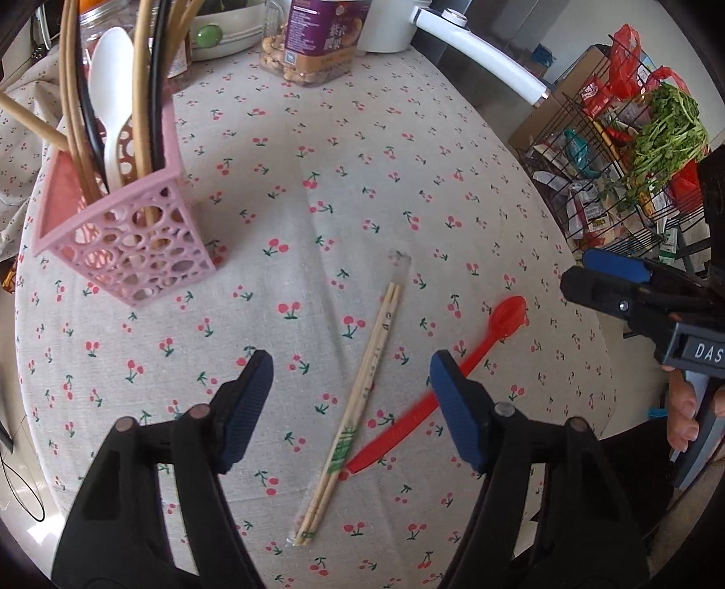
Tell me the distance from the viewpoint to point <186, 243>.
12.2 centimetres

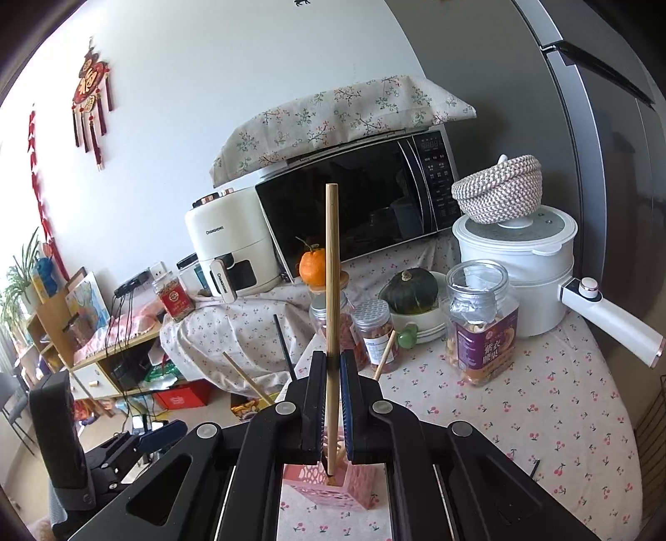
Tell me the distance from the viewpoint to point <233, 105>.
66.9 centimetres

